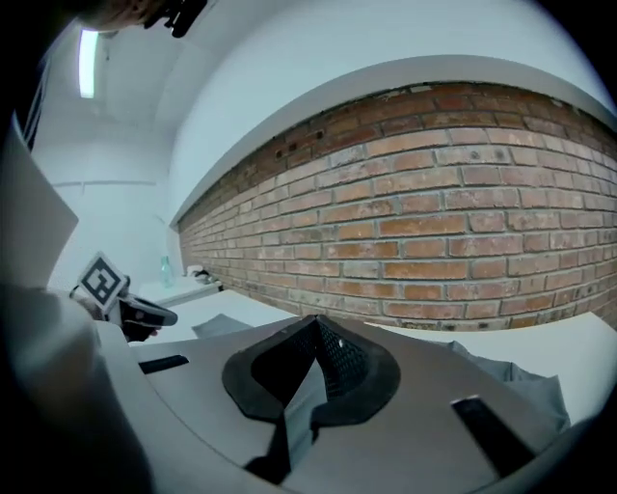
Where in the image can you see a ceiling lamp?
[88, 60]

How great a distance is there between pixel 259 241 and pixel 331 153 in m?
0.476

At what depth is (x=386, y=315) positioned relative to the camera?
39.4 cm

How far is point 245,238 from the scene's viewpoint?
2.344 feet

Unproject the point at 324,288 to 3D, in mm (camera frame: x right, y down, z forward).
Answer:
(28, 145, 496)

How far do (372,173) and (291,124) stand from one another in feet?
1.137

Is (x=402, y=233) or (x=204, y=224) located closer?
(x=402, y=233)

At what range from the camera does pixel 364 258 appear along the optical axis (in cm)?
41.5

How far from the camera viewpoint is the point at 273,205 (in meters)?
0.584

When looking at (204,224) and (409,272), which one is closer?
(409,272)

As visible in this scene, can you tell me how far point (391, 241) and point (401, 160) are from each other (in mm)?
226

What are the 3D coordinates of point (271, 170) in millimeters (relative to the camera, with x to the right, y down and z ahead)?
(-195, -329, 571)

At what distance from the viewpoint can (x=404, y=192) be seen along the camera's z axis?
33.9cm

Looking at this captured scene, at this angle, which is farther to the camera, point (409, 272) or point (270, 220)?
point (270, 220)

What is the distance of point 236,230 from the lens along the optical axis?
753 mm

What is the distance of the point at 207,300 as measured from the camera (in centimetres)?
63.8

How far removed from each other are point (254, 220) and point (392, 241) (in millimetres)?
596

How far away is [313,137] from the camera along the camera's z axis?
45.2 centimetres
